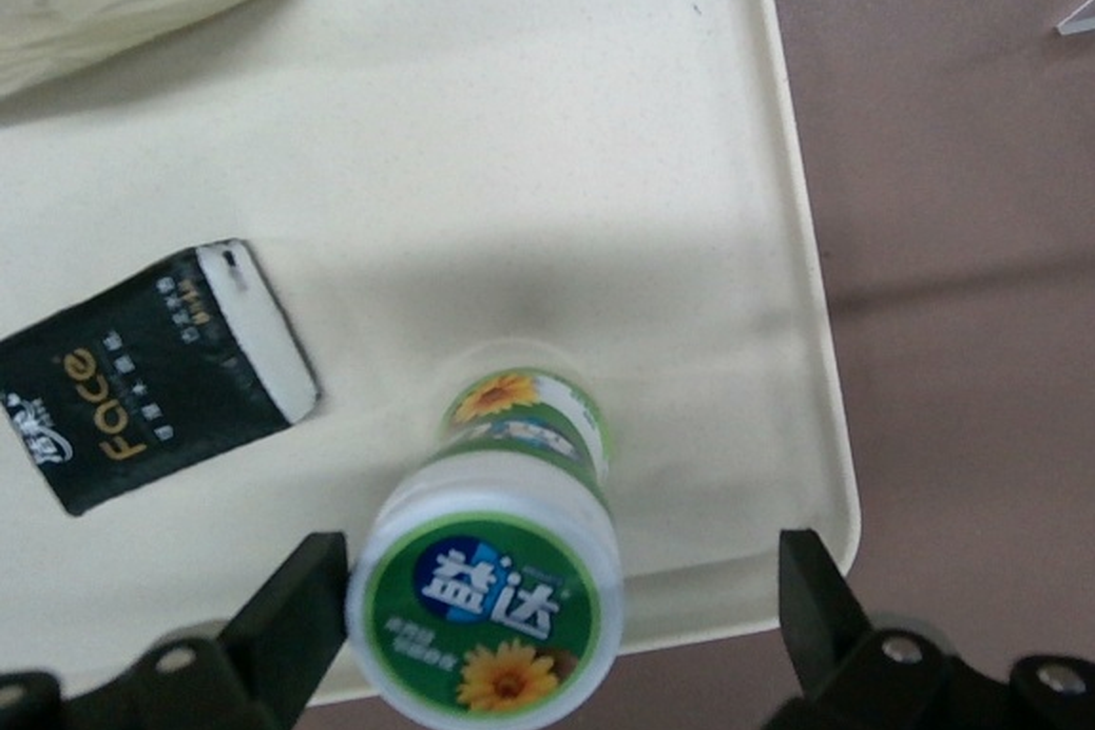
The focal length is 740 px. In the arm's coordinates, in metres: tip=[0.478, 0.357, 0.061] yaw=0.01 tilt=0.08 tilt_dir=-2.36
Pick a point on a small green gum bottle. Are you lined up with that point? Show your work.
Small green gum bottle: at (489, 590)
Going straight down, the gripper lands at: (570, 537)
Gap right in the picture ≈ -0.013 m
Gap up in the picture ≈ 0.001 m
Picture right, in the arm's axes = (cos(yaw), sin(yaw)) = (cos(0.01), sin(0.01)) = (1.000, 0.010)
Picture up, in the arm's axes = (-sin(yaw), cos(yaw)) = (-0.010, 1.000)
Move = gap right × picture right + gap up × picture up = -0.013 × (1.000, 0.010) + 0.001 × (-0.010, 1.000) = (-0.013, 0.001) m
New position = tip + move = (0.478, 0.357) + (-0.013, 0.001) = (0.465, 0.358) m
Length of the move = √((-0.013)² + 0.001²) = 0.013 m
Lined up (within 0.02 m)? 0.013 < 0.02, so yes
